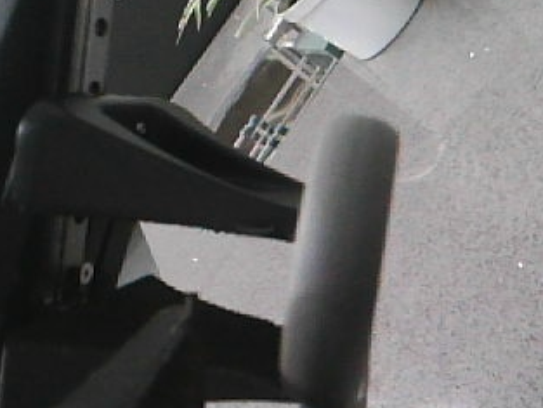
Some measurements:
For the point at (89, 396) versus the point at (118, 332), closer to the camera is the point at (89, 396).
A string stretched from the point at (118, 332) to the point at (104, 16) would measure 8 centimetres.
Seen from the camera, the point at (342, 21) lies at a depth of 108 centimetres.
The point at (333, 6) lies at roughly 107 centimetres from the camera.
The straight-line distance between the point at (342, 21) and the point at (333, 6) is 3 centimetres.
